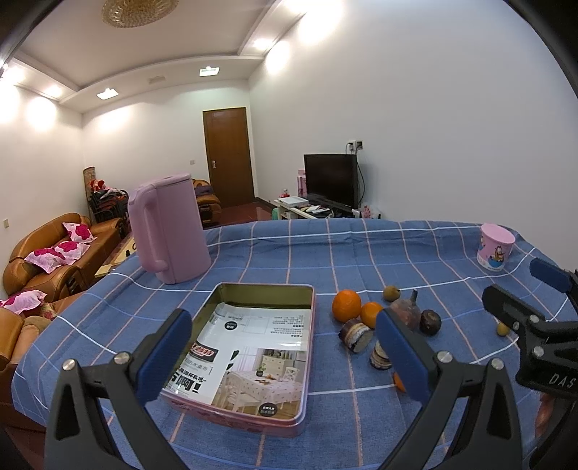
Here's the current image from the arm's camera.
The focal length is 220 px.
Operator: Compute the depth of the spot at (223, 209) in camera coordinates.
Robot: 4.31m.
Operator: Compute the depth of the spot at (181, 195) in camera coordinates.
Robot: 0.39m.
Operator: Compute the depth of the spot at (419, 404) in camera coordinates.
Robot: 0.15m.
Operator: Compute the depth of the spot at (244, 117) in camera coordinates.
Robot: 3.90m.
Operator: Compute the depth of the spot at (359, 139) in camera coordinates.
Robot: 1.59m.
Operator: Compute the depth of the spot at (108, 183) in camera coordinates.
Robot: 3.15m.
